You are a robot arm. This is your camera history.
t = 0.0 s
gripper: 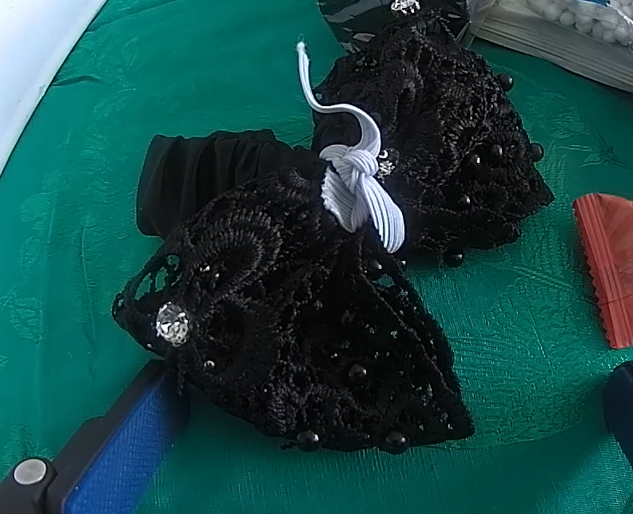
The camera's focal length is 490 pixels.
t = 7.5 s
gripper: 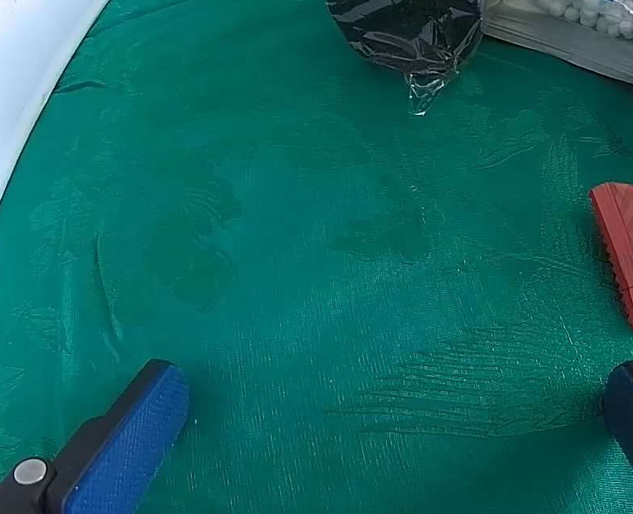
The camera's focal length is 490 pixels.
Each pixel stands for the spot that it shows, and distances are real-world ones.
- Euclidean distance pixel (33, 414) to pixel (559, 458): 13.7 cm.
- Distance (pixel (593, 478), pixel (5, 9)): 25.7 cm.
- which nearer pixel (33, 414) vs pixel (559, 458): Pixel (559, 458).
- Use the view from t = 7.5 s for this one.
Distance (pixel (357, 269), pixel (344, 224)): 1.5 cm.
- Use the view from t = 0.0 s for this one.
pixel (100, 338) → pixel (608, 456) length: 13.4 cm.
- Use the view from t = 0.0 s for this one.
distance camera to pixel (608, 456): 9.3 cm.
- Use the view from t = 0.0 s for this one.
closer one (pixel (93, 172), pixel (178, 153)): Pixel (178, 153).
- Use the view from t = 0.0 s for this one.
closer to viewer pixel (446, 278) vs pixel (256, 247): Pixel (256, 247).
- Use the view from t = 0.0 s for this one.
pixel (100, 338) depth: 12.9 cm.
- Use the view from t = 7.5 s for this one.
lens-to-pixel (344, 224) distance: 13.9 cm.
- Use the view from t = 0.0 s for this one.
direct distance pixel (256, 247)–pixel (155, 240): 5.7 cm.
